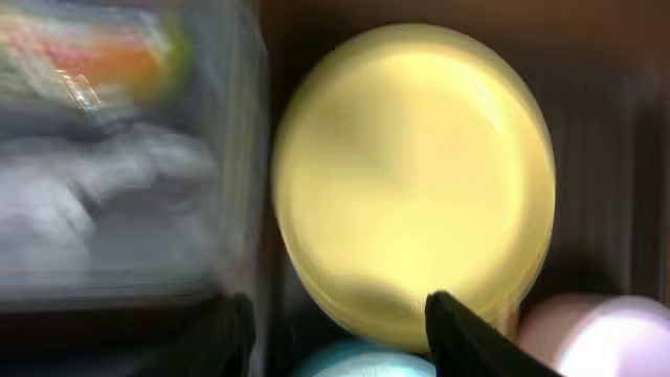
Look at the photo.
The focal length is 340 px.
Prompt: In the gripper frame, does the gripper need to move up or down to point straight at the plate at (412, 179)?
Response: Go down.

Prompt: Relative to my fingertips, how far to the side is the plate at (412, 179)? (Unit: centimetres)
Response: Something like 5.0 cm to the right.

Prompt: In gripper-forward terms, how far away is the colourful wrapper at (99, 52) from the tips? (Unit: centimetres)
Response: It's 12.5 cm.

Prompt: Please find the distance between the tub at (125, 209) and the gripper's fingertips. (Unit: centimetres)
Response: Something like 14.9 cm.

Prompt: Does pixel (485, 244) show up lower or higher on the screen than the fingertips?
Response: In the image, pixel (485, 244) appears higher than the fingertips.

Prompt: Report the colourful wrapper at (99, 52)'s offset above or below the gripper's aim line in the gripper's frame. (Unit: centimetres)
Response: Shift 5.8 cm up.

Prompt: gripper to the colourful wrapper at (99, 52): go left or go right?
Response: My answer: left.

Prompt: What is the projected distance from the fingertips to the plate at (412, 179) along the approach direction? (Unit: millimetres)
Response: Something like 133 mm.

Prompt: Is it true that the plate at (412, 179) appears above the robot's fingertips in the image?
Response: Yes.

